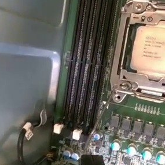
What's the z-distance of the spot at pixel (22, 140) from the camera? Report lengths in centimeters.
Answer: 18.6 centimeters.
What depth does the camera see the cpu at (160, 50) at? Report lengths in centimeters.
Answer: 19.3 centimeters.
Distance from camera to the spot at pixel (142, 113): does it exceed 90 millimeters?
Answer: Yep.
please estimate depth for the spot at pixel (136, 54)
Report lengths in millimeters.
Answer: 201 millimeters.
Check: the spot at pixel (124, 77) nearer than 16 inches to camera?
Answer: Yep.
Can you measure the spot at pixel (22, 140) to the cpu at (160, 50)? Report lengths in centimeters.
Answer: 13.7 centimeters.
